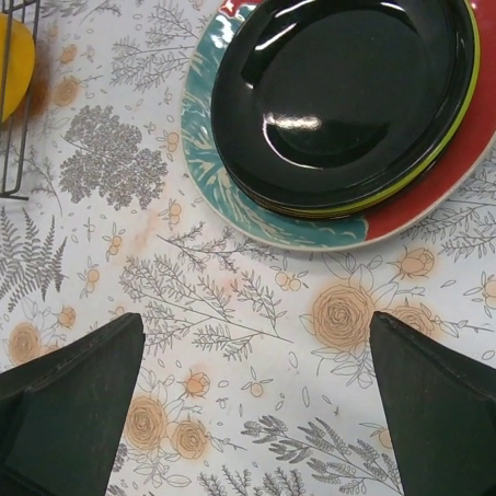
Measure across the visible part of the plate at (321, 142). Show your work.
Physical size ~ 14.6 cm
Edges: (211, 108), (465, 108)
Apparent size = 465 - 211 = 254 px
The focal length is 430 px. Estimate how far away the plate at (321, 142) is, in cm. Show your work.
Depth = focal length * physical size / apparent size = 430 * 14.6 / 254 = 24.7 cm
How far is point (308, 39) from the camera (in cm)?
25.4
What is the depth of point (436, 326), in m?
0.251
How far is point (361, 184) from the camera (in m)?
0.219
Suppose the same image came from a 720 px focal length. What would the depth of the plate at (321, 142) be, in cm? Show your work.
Depth = focal length * physical size / apparent size = 720 * 14.6 / 254 = 41.4 cm
